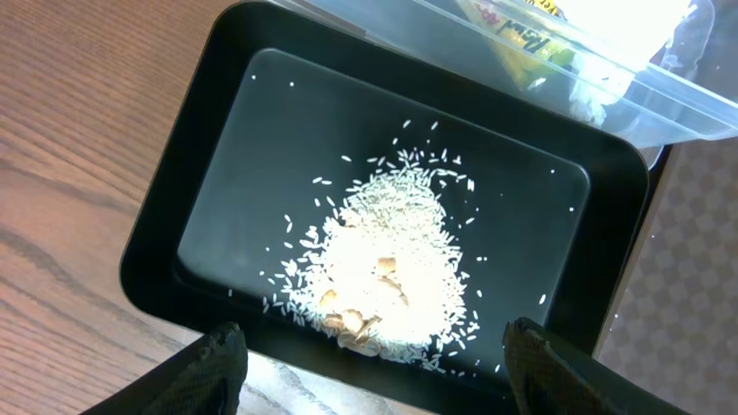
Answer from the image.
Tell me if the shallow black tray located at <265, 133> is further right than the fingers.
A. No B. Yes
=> A. No
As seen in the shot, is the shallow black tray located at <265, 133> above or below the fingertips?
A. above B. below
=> A. above
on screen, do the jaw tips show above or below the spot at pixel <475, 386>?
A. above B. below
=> A. above
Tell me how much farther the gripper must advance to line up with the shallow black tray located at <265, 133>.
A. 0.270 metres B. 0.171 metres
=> B. 0.171 metres
